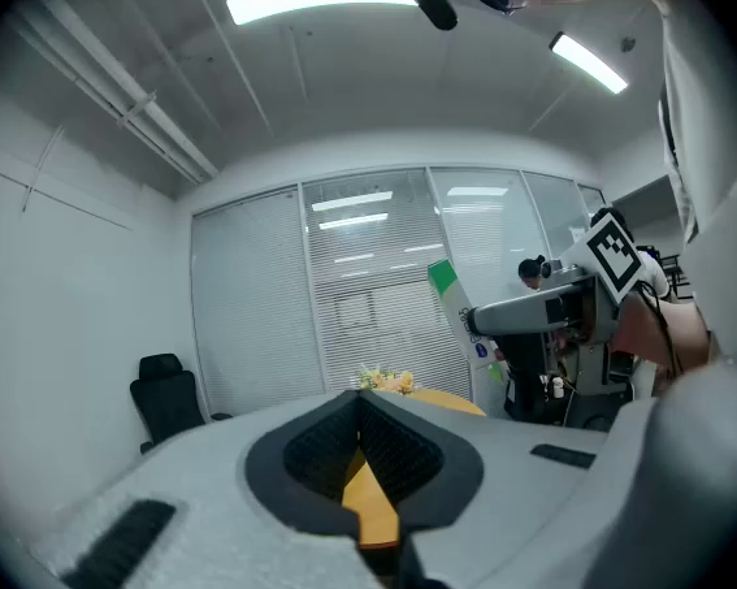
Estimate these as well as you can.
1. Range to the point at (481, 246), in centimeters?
141.6 centimeters
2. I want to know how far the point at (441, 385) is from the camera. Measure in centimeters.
131.5 centimeters
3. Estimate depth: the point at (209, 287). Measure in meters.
1.299 meters
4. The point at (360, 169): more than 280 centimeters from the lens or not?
No
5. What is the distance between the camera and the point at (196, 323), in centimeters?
127.3 centimeters
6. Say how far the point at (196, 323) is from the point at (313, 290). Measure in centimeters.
106.2 centimeters
